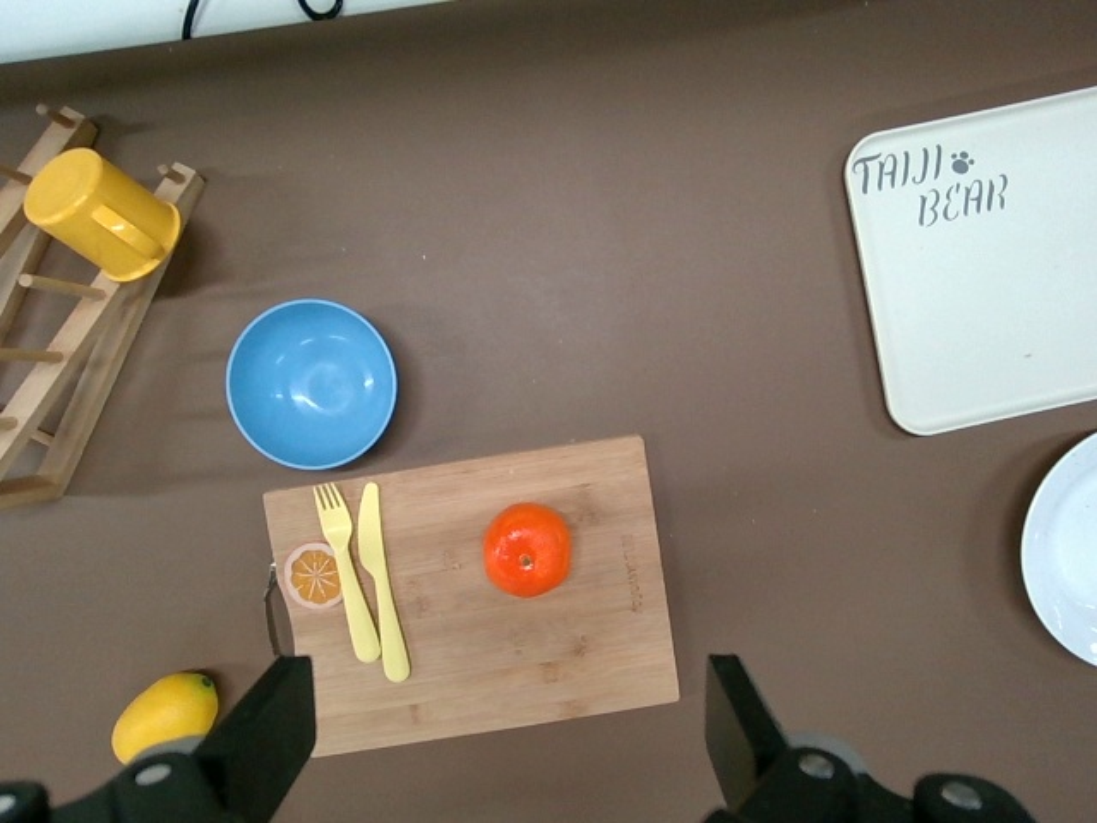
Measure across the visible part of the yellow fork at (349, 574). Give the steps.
True size ≈ 15.8 cm
Edges: (326, 483), (371, 661)
Size in pixels = √((371 − 326)² + (661 − 483)²) = 184 px
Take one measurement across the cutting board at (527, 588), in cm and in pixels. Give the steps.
True size ≈ 32.5 cm
Edges: (289, 624), (661, 568)
Size in pixels = √((661 − 289)² + (624 − 568)²) = 376 px
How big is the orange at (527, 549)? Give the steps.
True size ≈ 7.4 cm
Edges: (527, 503), (527, 597)
Size in pixels = 597 − 503 = 94 px
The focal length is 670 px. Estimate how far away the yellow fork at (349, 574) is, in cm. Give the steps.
Depth = focal length × true size ÷ size in pixels = 670 × 15.8 ÷ 184 = 57.5 cm
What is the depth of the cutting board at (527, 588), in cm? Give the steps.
Depth = focal length × true size ÷ size in pixels = 670 × 32.5 ÷ 376 = 57.9 cm
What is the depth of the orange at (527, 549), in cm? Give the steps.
Depth = focal length × true size ÷ size in pixels = 670 × 7.4 ÷ 94 = 52.7 cm
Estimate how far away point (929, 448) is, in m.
0.588
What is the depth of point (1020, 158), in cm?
57.8
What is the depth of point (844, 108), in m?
0.575
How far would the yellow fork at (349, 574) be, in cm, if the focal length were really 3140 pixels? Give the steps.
Depth = focal length × true size ÷ size in pixels = 3140 × 15.8 ÷ 184 = 269.6 cm
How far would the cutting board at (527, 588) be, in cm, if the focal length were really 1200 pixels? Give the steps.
Depth = focal length × true size ÷ size in pixels = 1200 × 32.5 ÷ 376 = 103.7 cm
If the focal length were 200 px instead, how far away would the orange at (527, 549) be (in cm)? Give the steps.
Depth = focal length × true size ÷ size in pixels = 200 × 7.4 ÷ 94 = 15.7 cm
